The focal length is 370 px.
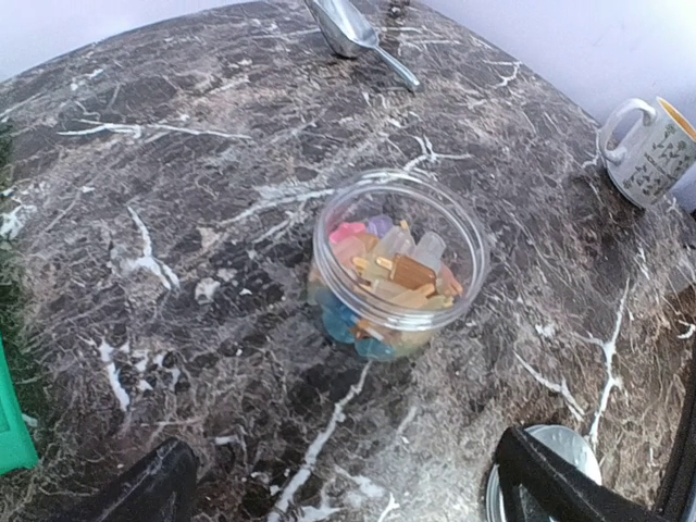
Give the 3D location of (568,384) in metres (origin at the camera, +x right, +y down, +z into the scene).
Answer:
(0.155, 0.082, 0.211)

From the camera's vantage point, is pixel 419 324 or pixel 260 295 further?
pixel 260 295

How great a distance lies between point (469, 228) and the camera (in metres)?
0.19

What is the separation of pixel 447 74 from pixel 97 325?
1.458 feet

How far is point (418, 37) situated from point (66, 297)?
1.717 ft

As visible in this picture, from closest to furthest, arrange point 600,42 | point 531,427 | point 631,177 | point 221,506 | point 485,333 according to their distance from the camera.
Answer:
1. point 221,506
2. point 531,427
3. point 485,333
4. point 631,177
5. point 600,42

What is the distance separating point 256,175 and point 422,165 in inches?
5.29

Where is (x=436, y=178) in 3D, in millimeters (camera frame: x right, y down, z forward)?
(78, -67, 289)

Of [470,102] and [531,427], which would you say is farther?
[470,102]

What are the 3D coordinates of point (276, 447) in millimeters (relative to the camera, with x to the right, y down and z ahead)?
(-30, 88, 162)

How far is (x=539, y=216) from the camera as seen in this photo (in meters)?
0.29

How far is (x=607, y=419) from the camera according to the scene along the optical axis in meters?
0.20

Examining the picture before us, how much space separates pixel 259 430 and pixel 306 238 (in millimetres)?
118

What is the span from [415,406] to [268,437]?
0.259ft

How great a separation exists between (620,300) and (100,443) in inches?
15.32

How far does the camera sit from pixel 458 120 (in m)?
0.35

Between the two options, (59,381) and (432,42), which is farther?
(432,42)

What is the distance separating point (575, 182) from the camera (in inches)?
13.58

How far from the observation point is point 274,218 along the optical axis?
0.23 metres

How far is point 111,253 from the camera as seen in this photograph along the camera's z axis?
0.646 ft

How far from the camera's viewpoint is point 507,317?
0.23 m

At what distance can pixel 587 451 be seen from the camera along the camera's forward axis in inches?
7.24

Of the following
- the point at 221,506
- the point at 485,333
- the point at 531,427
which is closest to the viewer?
the point at 221,506
